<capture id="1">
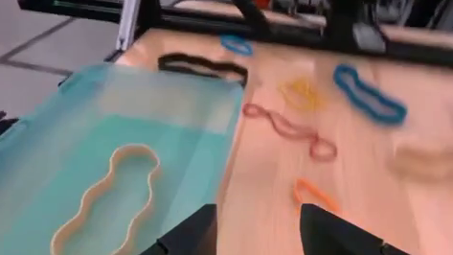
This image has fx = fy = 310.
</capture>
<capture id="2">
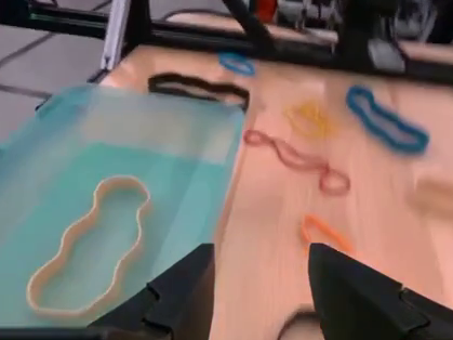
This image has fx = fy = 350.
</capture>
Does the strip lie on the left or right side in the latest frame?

Left

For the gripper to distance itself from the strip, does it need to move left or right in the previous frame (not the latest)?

Right

